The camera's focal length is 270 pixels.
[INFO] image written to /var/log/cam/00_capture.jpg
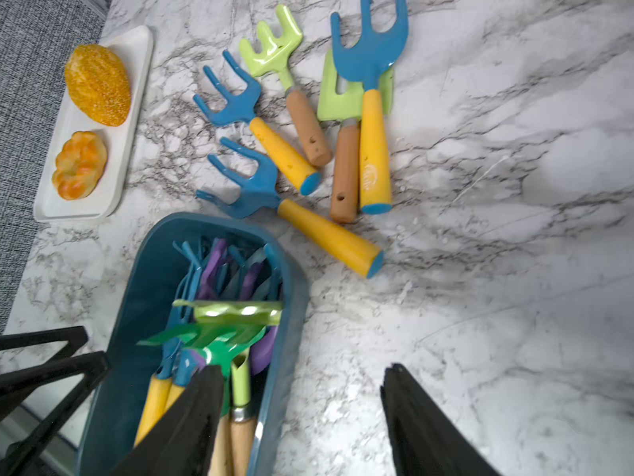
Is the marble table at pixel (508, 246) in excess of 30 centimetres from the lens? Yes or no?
no
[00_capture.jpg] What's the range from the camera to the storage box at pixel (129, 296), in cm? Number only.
23.0
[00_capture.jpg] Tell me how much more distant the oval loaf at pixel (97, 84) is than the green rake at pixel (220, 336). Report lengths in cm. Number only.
19.4
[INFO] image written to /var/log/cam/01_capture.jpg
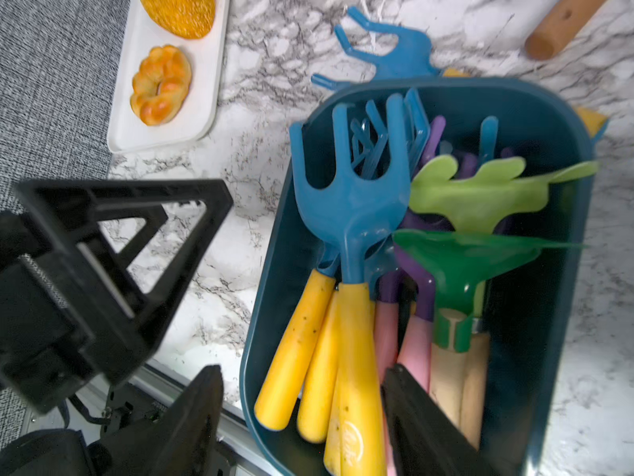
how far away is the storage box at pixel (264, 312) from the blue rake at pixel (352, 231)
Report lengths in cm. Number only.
8.8
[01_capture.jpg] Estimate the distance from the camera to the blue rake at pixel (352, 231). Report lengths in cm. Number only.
15.6
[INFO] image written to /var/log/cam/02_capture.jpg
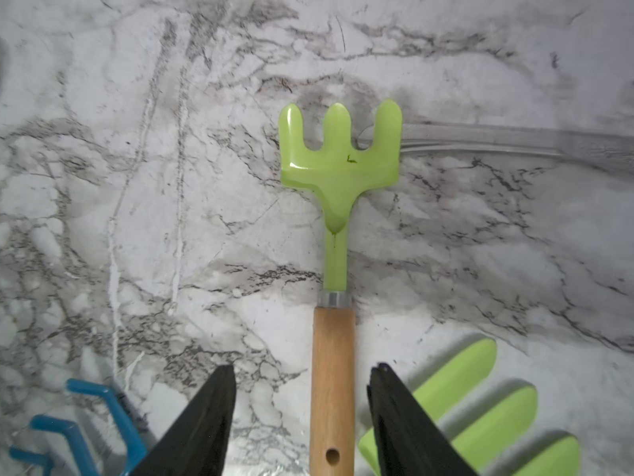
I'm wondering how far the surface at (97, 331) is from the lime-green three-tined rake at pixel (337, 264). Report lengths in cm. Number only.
17.4
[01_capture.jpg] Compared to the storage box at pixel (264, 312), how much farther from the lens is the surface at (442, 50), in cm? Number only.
4.6
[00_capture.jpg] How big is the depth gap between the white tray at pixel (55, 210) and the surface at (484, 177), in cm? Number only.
21.1
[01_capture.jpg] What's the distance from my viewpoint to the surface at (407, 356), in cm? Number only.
16.9
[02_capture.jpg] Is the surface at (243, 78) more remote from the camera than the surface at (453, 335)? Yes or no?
yes
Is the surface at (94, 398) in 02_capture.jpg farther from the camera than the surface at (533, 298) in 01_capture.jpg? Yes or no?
yes
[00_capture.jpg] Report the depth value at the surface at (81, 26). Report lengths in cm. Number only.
55.5
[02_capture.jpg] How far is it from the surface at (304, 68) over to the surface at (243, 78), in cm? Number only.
4.5
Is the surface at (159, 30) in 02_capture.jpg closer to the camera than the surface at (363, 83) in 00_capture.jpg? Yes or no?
yes
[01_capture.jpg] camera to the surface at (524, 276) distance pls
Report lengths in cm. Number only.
16.1
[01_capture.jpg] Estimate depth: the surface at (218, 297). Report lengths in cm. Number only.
29.4
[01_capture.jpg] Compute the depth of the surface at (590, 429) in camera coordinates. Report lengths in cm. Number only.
17.2
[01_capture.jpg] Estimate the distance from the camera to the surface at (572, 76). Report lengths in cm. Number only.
20.1
